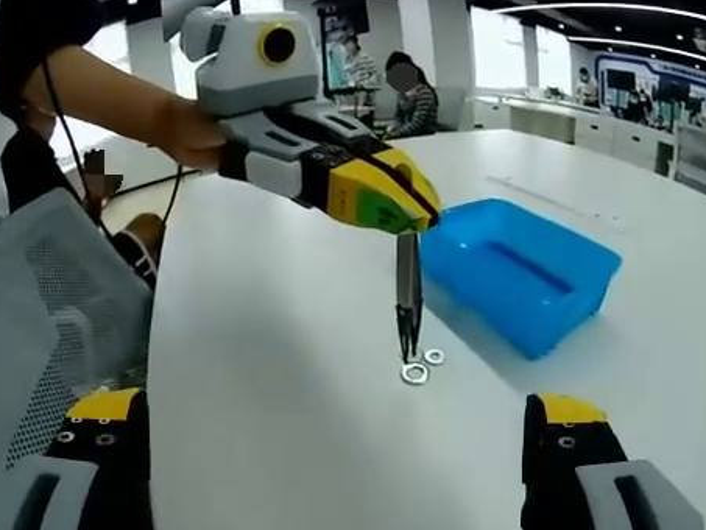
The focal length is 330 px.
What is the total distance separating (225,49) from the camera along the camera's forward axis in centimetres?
14.6

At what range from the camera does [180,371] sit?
0.718ft

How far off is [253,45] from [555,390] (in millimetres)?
286

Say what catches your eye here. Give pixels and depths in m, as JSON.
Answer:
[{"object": "container", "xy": [524, 272], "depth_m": 0.298}, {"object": "tweezers", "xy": [407, 295], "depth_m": 0.169}, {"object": "washers", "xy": [421, 368], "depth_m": 0.215}]

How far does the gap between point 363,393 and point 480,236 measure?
0.228 m

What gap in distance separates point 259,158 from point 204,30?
0.094m

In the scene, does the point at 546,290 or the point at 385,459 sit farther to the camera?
the point at 546,290

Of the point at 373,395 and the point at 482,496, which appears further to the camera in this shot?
the point at 373,395

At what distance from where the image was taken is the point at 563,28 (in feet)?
13.854

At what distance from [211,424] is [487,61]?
5838mm

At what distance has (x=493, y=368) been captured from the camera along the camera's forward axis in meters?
0.206

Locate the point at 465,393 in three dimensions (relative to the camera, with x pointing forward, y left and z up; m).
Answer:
(0.192, -0.072, -0.083)

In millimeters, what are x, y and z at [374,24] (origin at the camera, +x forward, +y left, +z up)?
(3890, -361, 3523)

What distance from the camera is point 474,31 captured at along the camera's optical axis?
4.060 meters

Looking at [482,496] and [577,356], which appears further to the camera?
[577,356]

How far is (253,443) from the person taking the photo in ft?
0.556

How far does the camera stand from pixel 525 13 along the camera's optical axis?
13.240 feet

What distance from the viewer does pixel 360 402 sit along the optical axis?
19.5 cm
